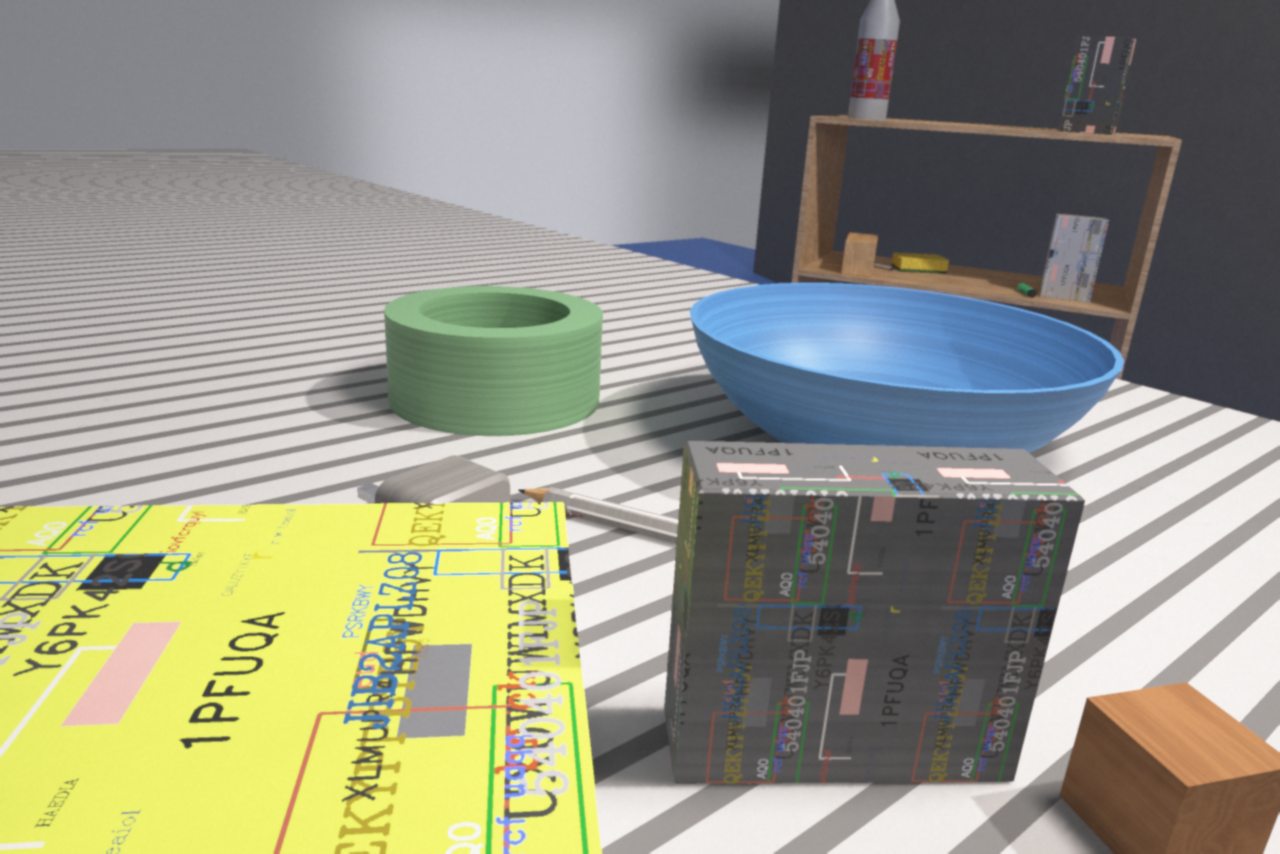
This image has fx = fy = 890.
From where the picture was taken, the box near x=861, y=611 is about 201 millimetres away.
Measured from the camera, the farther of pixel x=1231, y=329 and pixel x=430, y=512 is pixel x=1231, y=329.
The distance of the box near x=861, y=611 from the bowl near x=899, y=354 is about 323 millimetres.
